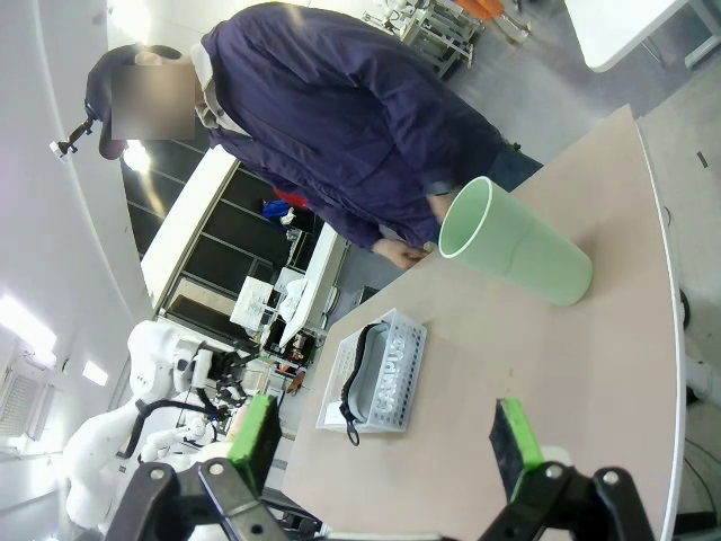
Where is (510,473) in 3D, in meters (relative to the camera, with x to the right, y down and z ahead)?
(0.044, 0.057, 0.105)

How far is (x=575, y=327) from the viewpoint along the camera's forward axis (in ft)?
1.302

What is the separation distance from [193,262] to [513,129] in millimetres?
4576

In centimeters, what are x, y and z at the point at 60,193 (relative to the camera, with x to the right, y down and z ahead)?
(-219.2, -63.0, 233.5)

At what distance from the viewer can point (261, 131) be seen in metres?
0.745

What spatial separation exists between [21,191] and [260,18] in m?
2.326

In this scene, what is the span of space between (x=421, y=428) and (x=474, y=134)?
537mm

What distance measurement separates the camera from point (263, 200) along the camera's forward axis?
5.626 m

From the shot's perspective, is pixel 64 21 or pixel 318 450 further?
pixel 64 21

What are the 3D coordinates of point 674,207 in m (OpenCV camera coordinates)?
(1.098, -0.252, 1.110)

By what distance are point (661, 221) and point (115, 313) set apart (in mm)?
4916

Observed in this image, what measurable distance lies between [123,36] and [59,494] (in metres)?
4.593

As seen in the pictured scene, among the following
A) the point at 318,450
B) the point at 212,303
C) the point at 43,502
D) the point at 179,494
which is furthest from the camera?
the point at 212,303

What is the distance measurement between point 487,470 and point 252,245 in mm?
5511

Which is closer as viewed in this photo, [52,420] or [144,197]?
[52,420]

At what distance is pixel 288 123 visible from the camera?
2.314 ft

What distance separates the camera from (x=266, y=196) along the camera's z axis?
221.67 inches

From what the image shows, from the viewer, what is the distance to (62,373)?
294.9cm

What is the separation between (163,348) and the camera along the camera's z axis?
805mm

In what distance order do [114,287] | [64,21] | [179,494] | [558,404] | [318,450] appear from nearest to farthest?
[179,494]
[558,404]
[318,450]
[64,21]
[114,287]

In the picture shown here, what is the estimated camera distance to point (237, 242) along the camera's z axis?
5570 millimetres

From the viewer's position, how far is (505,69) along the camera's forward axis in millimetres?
2978

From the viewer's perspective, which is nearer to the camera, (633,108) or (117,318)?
(633,108)
